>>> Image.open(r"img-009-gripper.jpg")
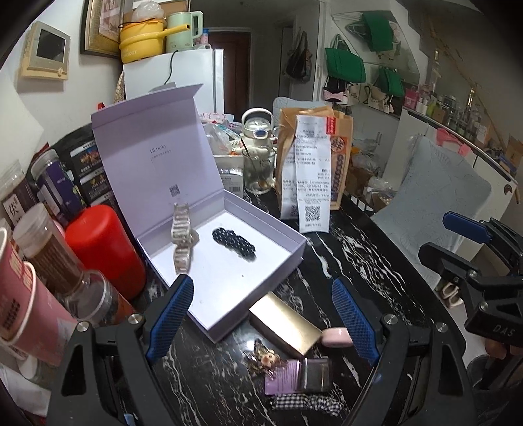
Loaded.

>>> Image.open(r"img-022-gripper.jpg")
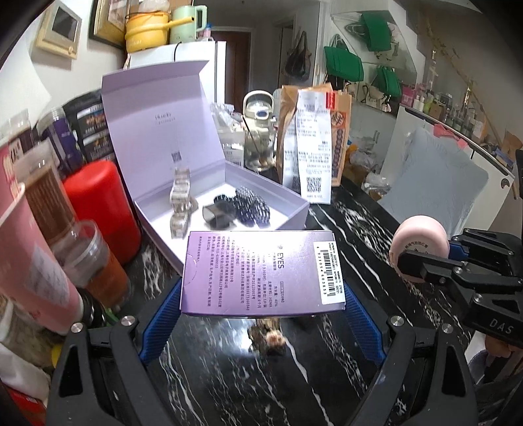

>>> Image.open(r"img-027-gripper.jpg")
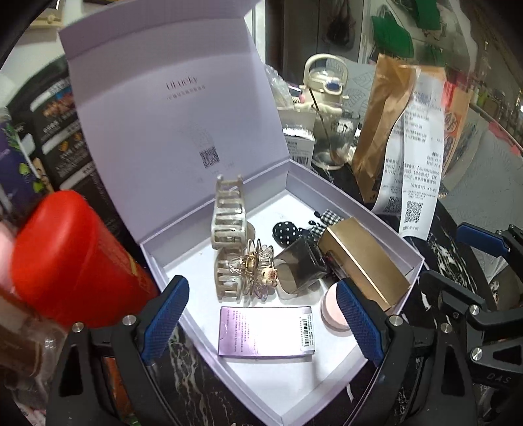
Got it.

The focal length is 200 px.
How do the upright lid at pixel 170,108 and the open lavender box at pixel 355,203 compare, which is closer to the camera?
the upright lid
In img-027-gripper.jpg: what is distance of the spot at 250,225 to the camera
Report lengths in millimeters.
253 mm
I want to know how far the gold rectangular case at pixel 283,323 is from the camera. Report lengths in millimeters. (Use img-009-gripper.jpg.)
243 mm
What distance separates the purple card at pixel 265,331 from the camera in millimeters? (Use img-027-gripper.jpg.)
165 mm
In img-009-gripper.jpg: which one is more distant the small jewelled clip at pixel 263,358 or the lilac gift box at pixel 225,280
the lilac gift box
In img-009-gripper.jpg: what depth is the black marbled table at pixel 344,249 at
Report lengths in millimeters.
400 mm
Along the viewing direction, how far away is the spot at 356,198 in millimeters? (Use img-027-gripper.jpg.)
311 mm
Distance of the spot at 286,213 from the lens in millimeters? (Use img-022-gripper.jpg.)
383 mm
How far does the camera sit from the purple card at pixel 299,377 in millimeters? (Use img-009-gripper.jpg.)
186 mm
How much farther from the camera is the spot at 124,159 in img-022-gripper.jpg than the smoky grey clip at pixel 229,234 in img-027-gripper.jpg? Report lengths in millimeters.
95 mm
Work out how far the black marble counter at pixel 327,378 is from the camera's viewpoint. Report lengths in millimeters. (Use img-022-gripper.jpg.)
166 mm
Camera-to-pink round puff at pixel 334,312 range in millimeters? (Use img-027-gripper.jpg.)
170 mm
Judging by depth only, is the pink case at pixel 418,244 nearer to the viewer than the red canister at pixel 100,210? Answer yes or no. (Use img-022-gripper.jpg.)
yes
